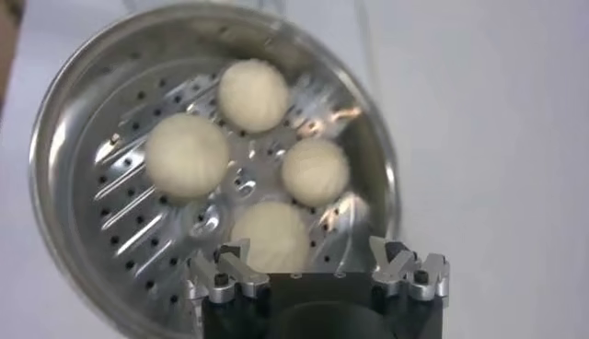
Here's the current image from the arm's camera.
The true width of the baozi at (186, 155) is 6.9 cm.
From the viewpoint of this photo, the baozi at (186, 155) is 25.0 cm away.
